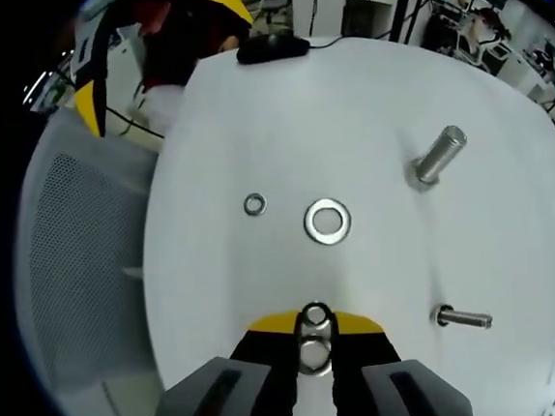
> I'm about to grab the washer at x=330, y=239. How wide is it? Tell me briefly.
About 3.4 cm.
